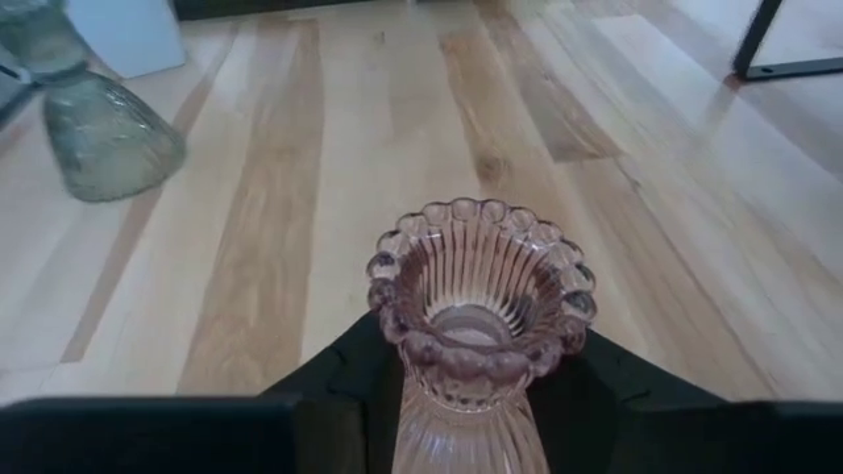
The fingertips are 5.4 centimeters off the floor.
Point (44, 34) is 7.8 centimeters above the floor.
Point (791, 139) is 0.0 centimeters above the floor.
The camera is 14.8 centimeters above the floor.
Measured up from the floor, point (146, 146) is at 1.7 centimeters.
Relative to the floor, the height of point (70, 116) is 4.1 centimeters.
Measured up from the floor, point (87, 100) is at 4.5 centimeters.
